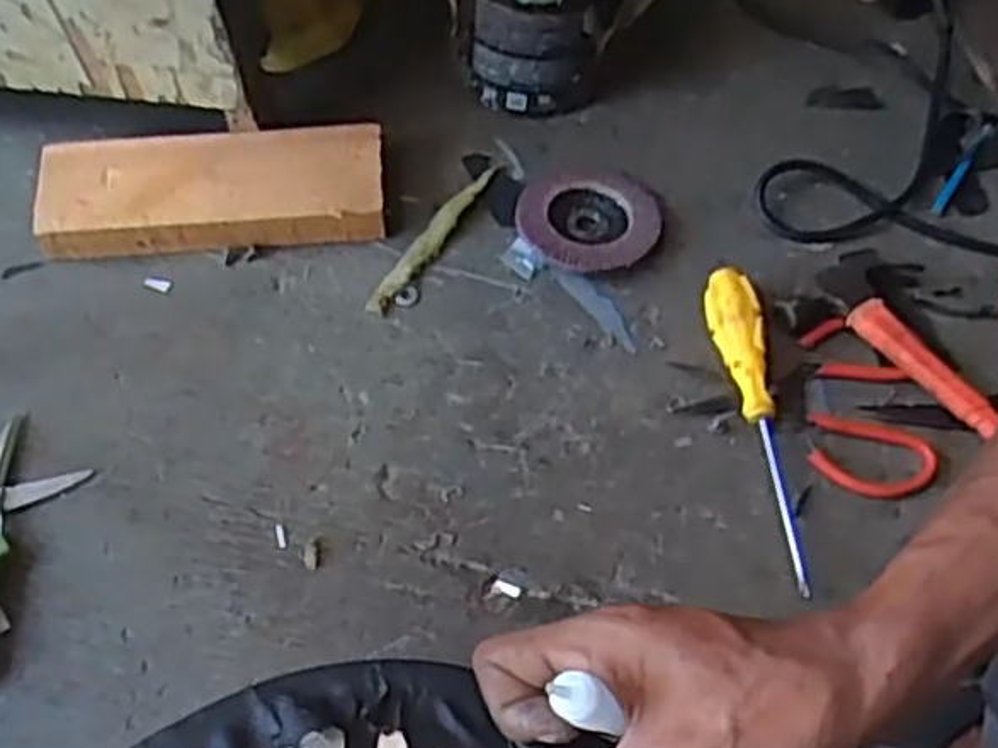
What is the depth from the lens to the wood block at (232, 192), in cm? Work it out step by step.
Edge pixels: (34, 203), (385, 181)
Actual size across the view ≈ 24.6 cm
Apparent size = sqrt((385 - 34)^2 + (203 - 181)^2) = 352 px
Focal length ≈ 1040 px
Distance = focal length * actual size / apparent size = 1040 * 24.6 / 352 = 72.7 cm
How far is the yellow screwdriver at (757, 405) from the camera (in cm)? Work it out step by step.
Edge pixels: (708, 276), (812, 593)
Actual size across the view ≈ 21.0 cm
Apparent size = sqrt((812 - 708)^2 + (593 - 276)^2) = 334 px
Distance = focal length * actual size / apparent size = 1040 * 21.0 / 334 = 65.4 cm
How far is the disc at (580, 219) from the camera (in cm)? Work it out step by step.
Edge pixels: (514, 225), (665, 225)
Actual size across the view ≈ 10.4 cm
Apparent size = 665 - 514 = 151 px
Distance = focal length * actual size / apparent size = 1040 * 10.4 / 151 = 71.6 cm
